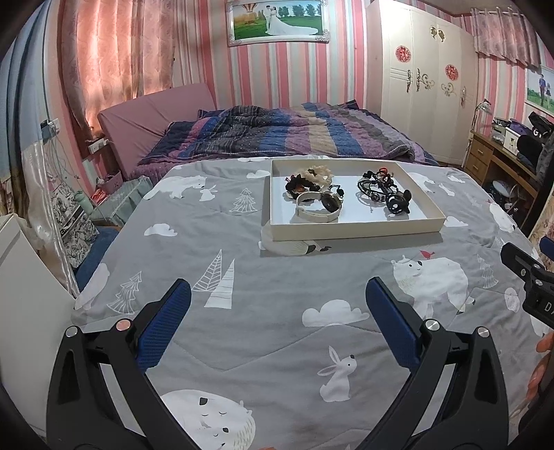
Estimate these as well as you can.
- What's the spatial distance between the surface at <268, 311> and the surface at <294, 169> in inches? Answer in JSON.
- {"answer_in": 13.8}
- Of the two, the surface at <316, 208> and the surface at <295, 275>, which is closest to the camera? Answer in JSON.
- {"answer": "surface at <295, 275>"}
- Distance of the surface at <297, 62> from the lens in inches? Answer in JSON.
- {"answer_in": 89.8}
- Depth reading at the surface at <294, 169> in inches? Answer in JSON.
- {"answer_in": 19.5}
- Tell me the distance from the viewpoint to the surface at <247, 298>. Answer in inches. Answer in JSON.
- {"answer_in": 10.0}
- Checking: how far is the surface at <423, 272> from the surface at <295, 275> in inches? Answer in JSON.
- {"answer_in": 7.8}
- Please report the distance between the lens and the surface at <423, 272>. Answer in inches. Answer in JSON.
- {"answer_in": 10.3}
